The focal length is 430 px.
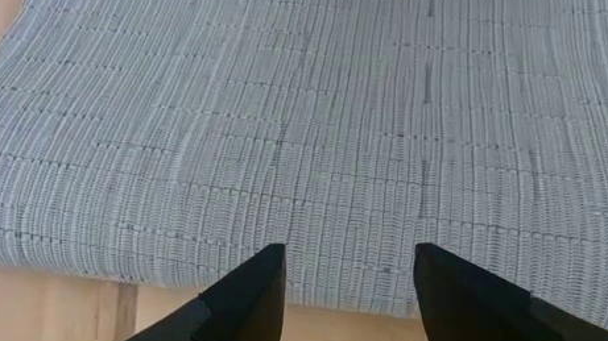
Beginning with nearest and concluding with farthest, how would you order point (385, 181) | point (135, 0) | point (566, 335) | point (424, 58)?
1. point (566, 335)
2. point (385, 181)
3. point (424, 58)
4. point (135, 0)

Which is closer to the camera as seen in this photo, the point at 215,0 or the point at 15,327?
the point at 15,327

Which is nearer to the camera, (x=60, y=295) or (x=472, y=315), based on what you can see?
(x=472, y=315)

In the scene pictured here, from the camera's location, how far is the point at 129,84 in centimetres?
21.6

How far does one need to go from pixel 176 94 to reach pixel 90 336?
0.391 ft

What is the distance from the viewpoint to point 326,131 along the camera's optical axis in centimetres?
20.1

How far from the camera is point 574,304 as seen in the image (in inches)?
6.39

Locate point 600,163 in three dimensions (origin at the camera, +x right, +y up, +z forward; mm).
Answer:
(132, 3, 186)

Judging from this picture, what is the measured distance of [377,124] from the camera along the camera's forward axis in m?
0.201

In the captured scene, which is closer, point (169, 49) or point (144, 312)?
point (144, 312)

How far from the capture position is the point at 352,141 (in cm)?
19.7

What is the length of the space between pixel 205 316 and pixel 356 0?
0.197 metres

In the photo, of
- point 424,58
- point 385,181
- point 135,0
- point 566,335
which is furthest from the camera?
point 135,0

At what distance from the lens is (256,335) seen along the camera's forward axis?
73 mm

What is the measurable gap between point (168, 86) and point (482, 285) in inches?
7.17

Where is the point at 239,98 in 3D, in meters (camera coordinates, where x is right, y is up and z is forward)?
(-0.032, 0.035, 0.212)

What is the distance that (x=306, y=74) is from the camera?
214 mm

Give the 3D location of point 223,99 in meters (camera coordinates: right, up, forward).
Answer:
(-0.039, 0.035, 0.212)

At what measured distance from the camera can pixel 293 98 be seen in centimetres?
21.0

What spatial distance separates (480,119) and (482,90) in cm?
1.5

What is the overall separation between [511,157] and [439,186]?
0.122 feet

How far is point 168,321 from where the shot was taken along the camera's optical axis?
65 mm
